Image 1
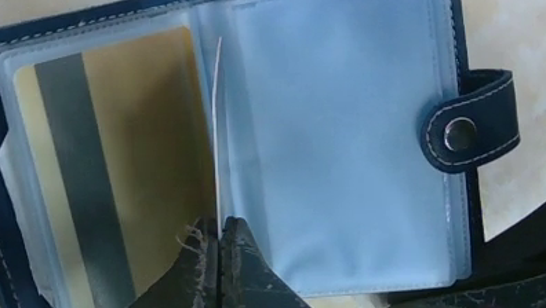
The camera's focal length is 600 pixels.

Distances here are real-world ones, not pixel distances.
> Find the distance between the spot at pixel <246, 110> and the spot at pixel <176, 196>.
3.2 centimeters
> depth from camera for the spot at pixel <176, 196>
Estimated at 16.6 centimeters.
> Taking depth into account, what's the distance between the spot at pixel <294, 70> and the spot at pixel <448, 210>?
Approximately 6.2 centimeters.
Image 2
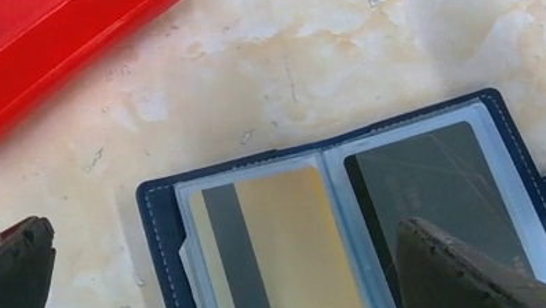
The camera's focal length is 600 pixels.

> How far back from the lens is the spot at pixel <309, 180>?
Estimated at 22.7 centimeters.
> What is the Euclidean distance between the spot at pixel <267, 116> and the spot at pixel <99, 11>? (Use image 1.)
About 5.6 centimeters apart.
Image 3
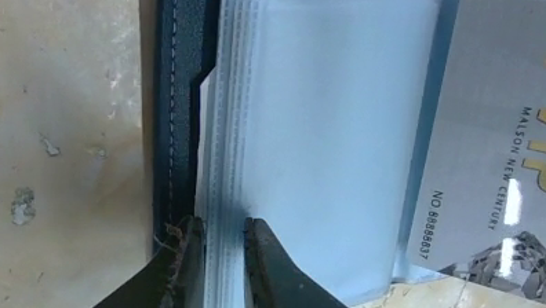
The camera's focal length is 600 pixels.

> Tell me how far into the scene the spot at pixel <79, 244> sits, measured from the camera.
Roughly 13.9 centimeters.
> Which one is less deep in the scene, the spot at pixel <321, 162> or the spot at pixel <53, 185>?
Should be the spot at pixel <53, 185>.
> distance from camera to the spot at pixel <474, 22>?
Roughly 16.2 centimeters.
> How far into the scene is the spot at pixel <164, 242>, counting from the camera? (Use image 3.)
It's roughly 13.7 centimeters from the lens.
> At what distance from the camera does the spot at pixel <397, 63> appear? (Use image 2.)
The depth is 26.0 centimeters.
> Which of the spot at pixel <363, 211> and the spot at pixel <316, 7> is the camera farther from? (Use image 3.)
My answer is the spot at pixel <363, 211>.
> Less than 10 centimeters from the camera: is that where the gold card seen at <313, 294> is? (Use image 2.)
no
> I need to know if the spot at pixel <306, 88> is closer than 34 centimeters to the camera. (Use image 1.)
yes
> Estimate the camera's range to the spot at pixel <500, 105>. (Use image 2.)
I'd say 25.5 centimeters.
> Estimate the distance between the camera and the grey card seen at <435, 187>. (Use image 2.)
It's roughly 23.5 centimeters from the lens.
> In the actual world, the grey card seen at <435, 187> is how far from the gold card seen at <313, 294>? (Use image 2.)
Close to 6.4 centimeters.
